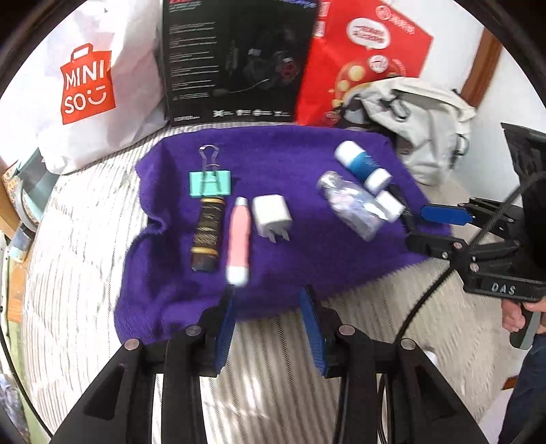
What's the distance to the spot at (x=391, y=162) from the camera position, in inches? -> about 10.6 inches
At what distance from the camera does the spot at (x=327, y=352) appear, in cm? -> about 6.9 centimetres
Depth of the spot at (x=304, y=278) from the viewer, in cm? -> about 18.3 centimetres
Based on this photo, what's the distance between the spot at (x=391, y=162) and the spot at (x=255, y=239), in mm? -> about 244 millimetres
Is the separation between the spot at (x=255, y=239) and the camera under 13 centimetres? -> nope
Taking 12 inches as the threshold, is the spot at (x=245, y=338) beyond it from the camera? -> nope
